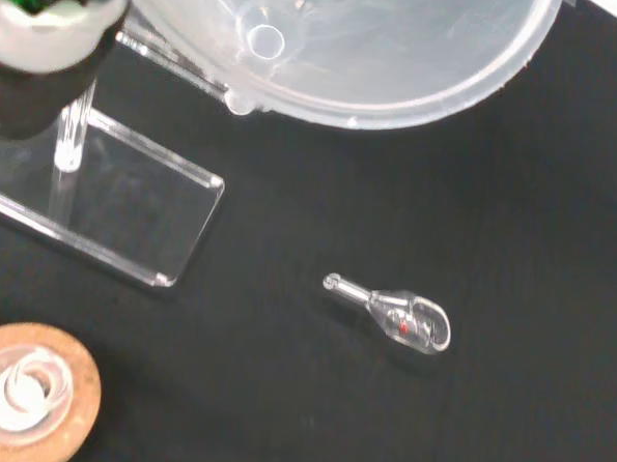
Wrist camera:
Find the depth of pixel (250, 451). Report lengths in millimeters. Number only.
400
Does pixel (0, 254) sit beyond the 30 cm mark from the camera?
Yes.
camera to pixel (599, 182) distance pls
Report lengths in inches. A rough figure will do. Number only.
27
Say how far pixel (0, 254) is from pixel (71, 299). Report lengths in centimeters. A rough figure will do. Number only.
5
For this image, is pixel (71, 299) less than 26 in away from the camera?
Yes.
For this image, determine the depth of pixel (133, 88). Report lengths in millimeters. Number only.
487
